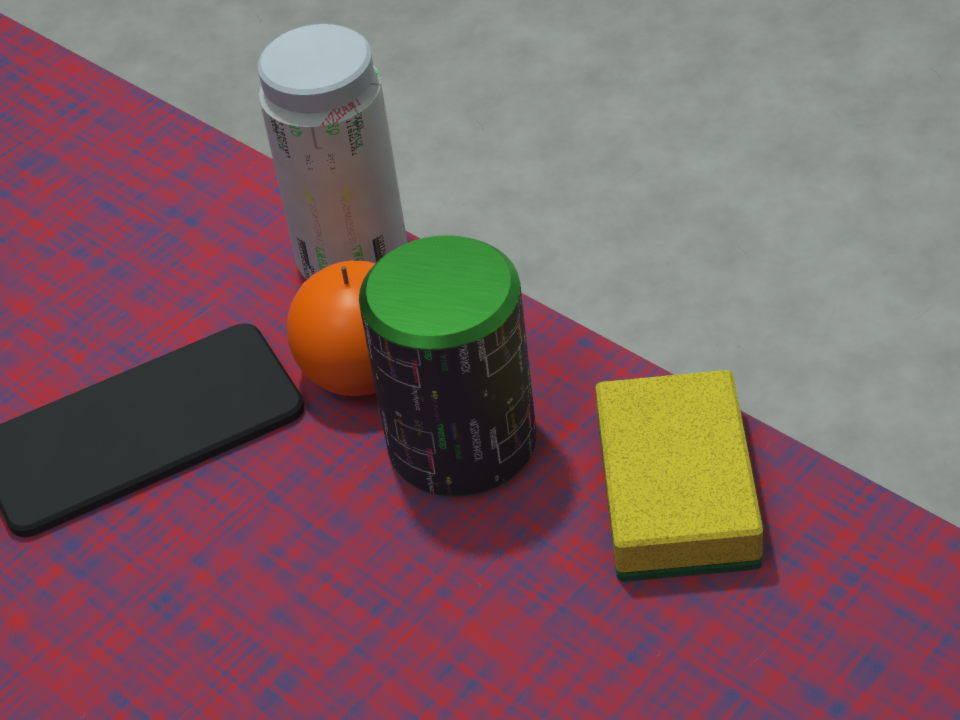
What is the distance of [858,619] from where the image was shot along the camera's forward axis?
84.0 cm

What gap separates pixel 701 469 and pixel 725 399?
0.045 m

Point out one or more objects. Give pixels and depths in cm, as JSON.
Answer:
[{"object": "can", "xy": [450, 364], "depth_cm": 84.1}, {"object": "phone", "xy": [141, 427], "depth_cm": 95.2}]

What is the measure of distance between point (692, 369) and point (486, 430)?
0.977 meters

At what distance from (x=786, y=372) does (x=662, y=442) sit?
0.957 metres

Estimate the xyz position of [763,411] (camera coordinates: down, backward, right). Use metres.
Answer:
(0.049, -1.787, 0.269)

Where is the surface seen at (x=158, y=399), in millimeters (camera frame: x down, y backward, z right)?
(20, -965, -164)

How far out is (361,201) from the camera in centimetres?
97.1

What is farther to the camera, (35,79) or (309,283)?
(35,79)

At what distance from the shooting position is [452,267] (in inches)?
33.97

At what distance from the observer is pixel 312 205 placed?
3.183 ft

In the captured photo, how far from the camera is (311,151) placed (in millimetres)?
943

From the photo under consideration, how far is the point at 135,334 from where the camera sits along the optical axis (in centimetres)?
101.2

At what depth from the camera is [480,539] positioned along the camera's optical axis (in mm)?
892

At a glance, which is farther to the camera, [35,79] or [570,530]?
[35,79]

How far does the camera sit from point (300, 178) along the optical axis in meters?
0.959

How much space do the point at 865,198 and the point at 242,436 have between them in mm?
1180
